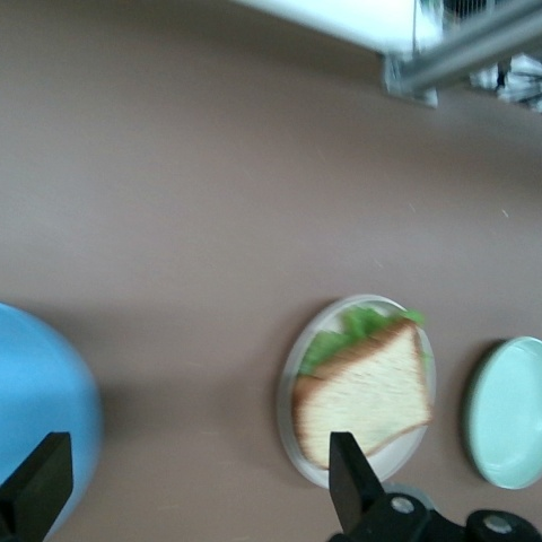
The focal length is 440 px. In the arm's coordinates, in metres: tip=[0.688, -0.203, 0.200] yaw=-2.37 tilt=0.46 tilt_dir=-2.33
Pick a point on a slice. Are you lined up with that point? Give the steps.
Slice: pixel (367, 392)
Going straight down, the gripper lands at: (99, 338)
Gap right in the picture ≈ 0.254 m
Gap up in the picture ≈ -0.078 m
Picture right, in the arm's axes = (cos(yaw), sin(yaw)) = (cos(-2.37), sin(-2.37)) = (-0.717, -0.697)
Picture up, in the arm's axes = (-sin(yaw), cos(yaw)) = (0.697, -0.717)
Move = gap right * picture right + gap up * picture up = 0.254 * (-0.717, -0.697) + (-0.078) * (0.697, -0.717) = (-0.236, -0.121) m
Target = tip + move = (0.688, -0.203) + (-0.236, -0.121) = (0.452, -0.324) m
Distance to move = sqrt((-0.236)^2 + (-0.121)^2) = 0.265 m
Lined up (within 0.02 m)? 0.265 >= 0.02, so no
